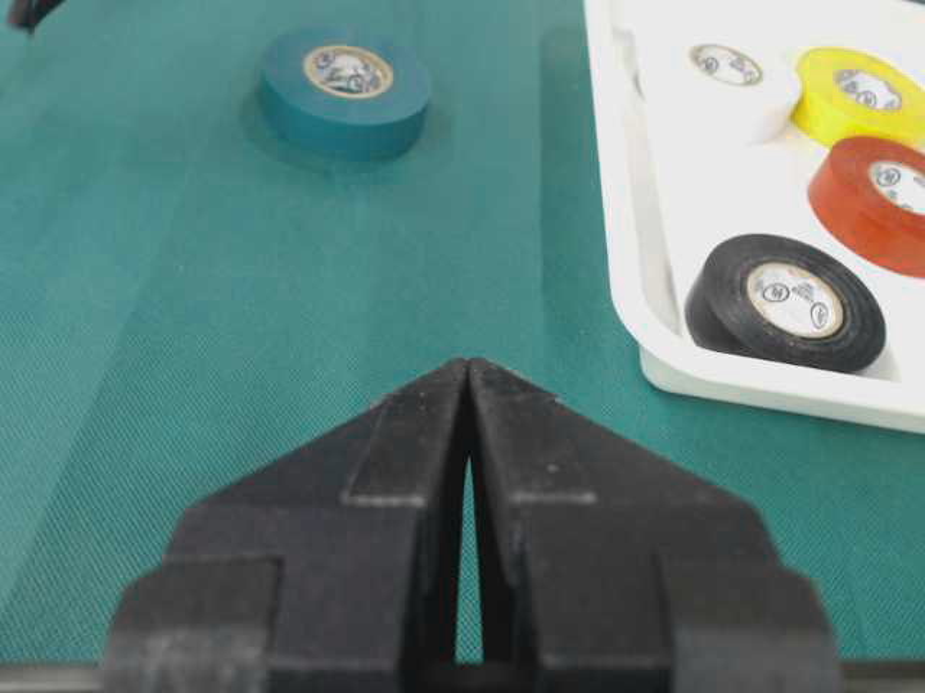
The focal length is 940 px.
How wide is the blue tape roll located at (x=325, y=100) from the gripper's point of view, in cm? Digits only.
6.7
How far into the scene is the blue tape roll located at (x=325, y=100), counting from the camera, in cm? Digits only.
37.3
